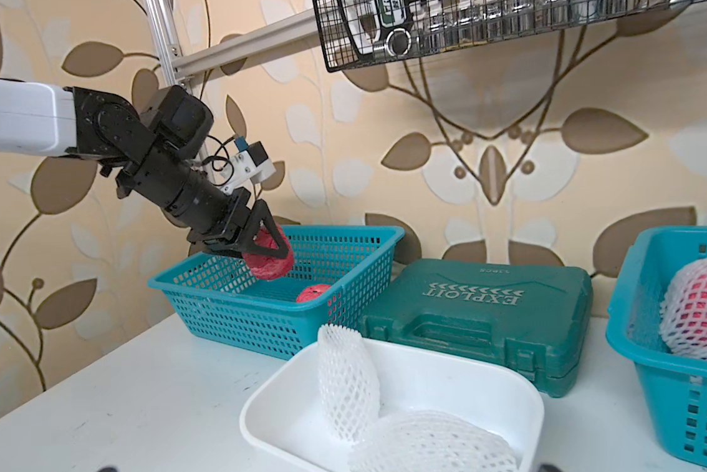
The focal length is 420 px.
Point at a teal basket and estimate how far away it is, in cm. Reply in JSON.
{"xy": [233, 309], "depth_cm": 57.5}
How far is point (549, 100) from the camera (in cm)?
50.4
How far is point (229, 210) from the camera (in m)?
0.503
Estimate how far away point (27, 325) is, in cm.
68.3
